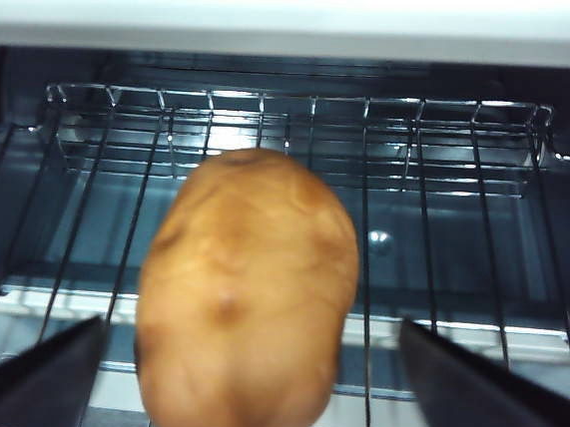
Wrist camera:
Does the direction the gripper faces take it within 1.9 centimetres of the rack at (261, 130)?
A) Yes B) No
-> B)
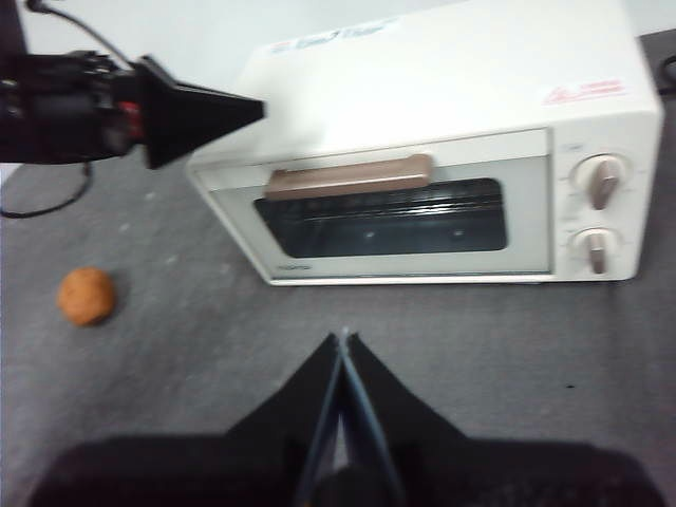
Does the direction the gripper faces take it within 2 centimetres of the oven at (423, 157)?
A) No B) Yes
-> A)
